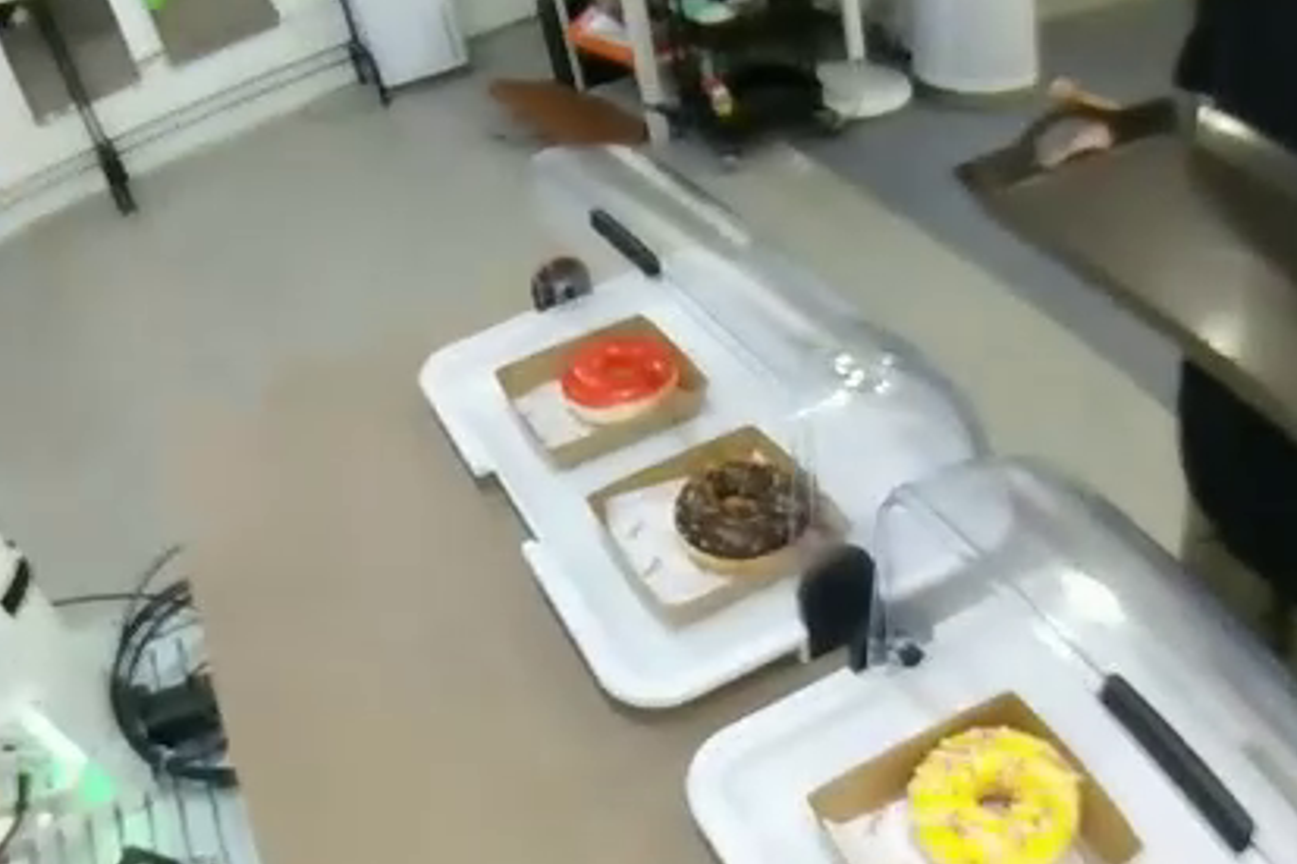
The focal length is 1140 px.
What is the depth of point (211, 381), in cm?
278.6
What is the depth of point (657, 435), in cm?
87.3
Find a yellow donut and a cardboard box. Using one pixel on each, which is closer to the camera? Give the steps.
Yellow donut: at (993, 796), depth ≈ 57.1 cm
Cardboard box: at (532, 391), depth ≈ 95.6 cm
Depths: 57.1 < 95.6
Answer: yellow donut
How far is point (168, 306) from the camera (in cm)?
315.3
